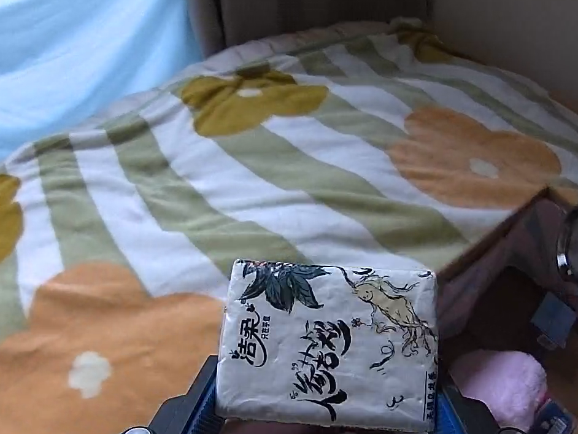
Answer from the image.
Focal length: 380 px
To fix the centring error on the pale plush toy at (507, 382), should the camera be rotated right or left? right
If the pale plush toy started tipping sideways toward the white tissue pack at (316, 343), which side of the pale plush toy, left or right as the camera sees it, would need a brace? left
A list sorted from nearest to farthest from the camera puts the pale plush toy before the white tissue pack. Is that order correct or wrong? wrong
